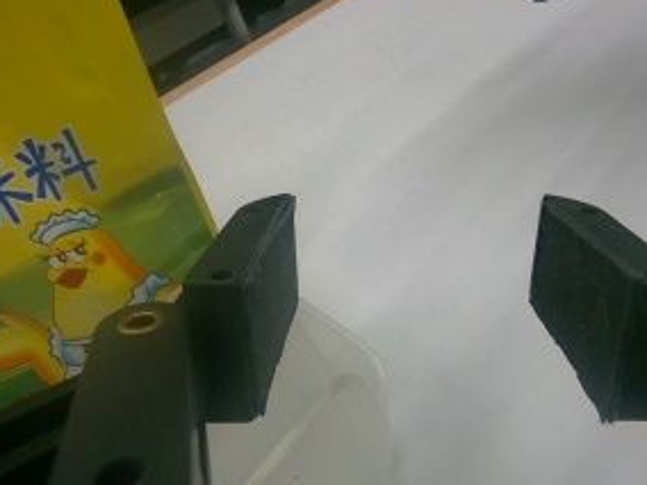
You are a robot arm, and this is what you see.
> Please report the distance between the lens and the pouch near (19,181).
0.141 m
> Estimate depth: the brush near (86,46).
can't see any brush
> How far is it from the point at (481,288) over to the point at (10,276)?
0.175 m
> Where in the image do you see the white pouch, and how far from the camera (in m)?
not in frame
